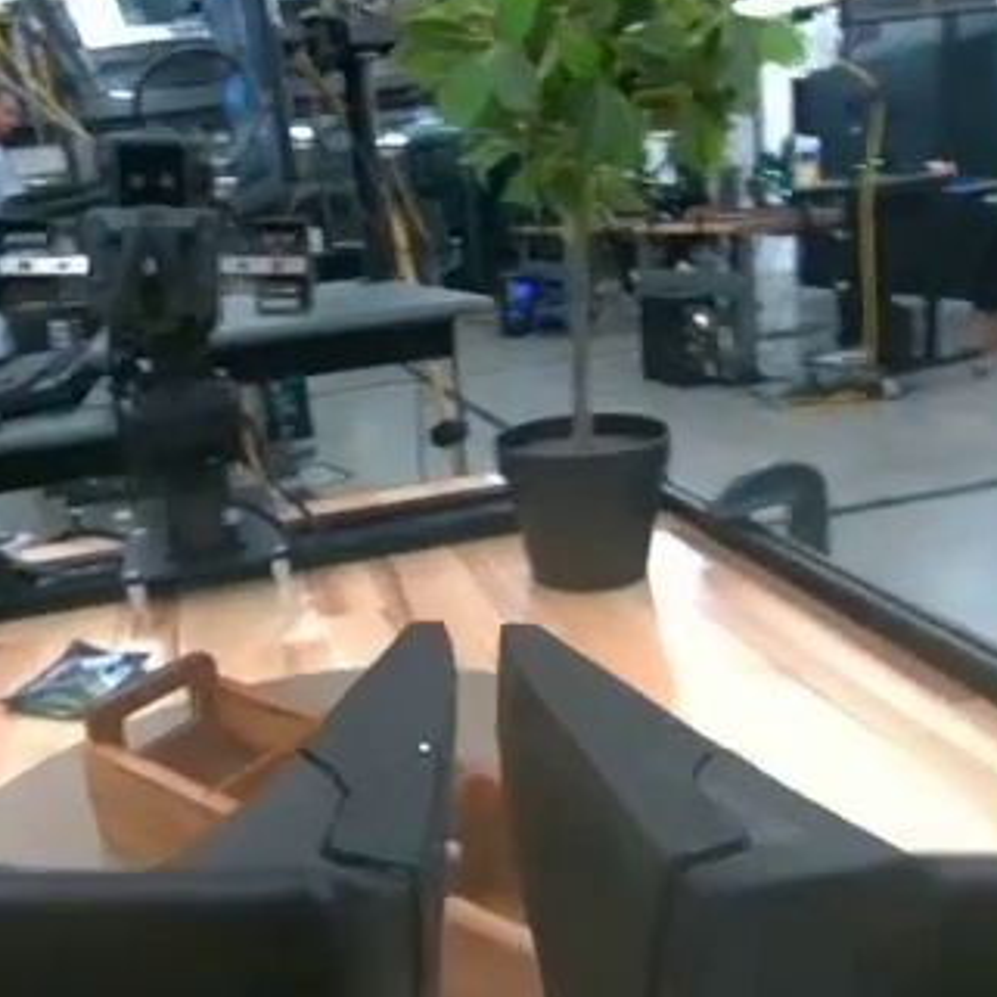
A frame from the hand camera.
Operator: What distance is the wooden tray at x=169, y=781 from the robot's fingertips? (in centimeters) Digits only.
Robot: 32.6
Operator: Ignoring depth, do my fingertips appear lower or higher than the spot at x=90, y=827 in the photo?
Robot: higher
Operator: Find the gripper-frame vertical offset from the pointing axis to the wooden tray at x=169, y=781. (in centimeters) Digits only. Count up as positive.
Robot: -19.5
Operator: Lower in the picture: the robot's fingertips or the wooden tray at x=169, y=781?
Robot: the wooden tray at x=169, y=781
